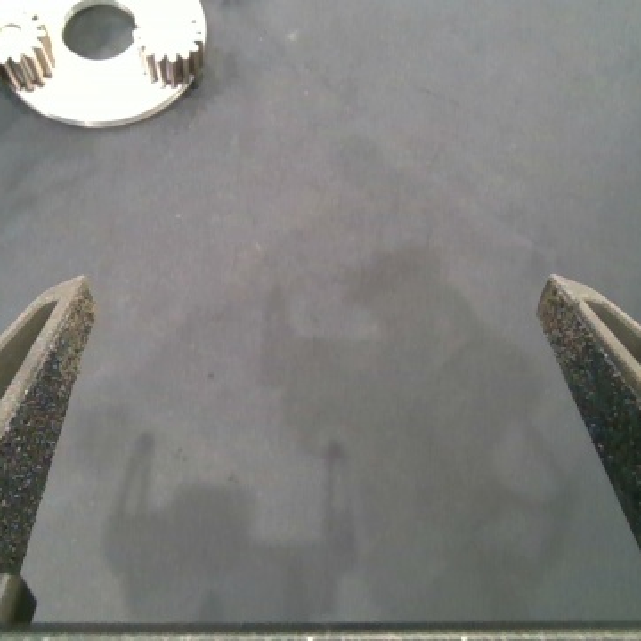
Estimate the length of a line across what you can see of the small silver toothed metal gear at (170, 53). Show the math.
True size ≈ 3.8 cm
Opposite edges: (141, 53), (203, 53)
Size in pixels = 203 - 141 = 62 px
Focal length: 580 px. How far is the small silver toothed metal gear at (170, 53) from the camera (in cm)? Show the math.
Depth = focal length × true size / size in pixels = 580 × 3.8 / 62 = 35.5 cm
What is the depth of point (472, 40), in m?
0.40
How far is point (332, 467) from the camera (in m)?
0.32
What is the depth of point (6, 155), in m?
0.36
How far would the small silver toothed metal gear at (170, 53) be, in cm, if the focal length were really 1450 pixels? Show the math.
Depth = focal length × true size / size in pixels = 1450 × 3.8 / 62 = 88.9 cm
